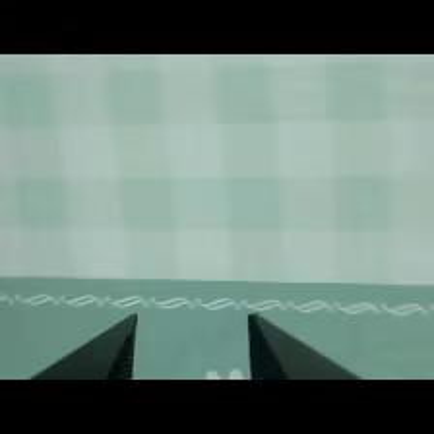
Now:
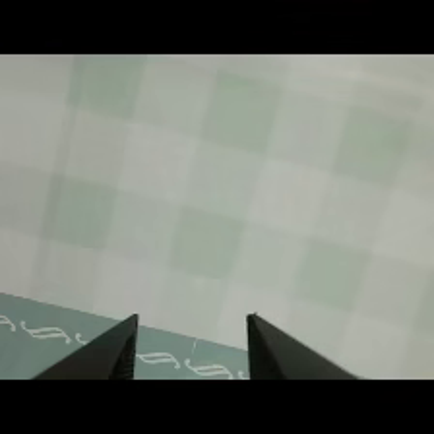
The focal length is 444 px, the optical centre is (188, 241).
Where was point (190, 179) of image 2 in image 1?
[16, 155]
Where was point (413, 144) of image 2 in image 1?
[177, 80]
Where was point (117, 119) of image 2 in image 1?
out of view
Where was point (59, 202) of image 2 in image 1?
out of view
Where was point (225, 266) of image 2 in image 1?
[65, 216]
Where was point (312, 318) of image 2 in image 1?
[147, 240]
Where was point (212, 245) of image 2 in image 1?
[49, 202]
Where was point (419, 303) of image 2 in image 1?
[227, 205]
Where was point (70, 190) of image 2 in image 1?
out of view
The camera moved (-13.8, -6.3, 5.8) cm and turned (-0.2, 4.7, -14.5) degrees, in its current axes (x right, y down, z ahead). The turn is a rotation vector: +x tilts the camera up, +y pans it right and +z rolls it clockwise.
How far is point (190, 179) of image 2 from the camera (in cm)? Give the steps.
Same point in image 1: (16, 155)
Lens distortion: small
Corrected for the turn = (16, 155) rotated by (0.2, -4.7, 14.5) degrees = (2, 104)
Shift in x = 2 - 190 = -188 px
Pixels from centre = 2 - 188 = -186 px
Depth = (focal length × move right - pixels from centre × move ahead) / shift = (444 × (-13.8) - (-186) × 5.8) / (-188) = (-6127.2 - (-1078.8)) / (-188) = -5048.4 / (-188) = 26.9 cm
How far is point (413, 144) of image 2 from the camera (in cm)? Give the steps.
Same point in image 1: (177, 80)
Lens distortion: small
Corrected for the turn = (177, 80) rotated by (0.2, -4.7, 14.5) degrees = (182, 76)
Shift in x = 182 - 413 = -231 px
Pixels from centre = 182 - 188 = -6 px
Depth = (focal length × move right - pixels from centre × move ahead) / shift = (444 × (-13.8) - (-6) × 5.8) / (-231) = (-6127.2 - (-34.8)) / (-231) = -6092.4 / (-231) = 26.4 cm
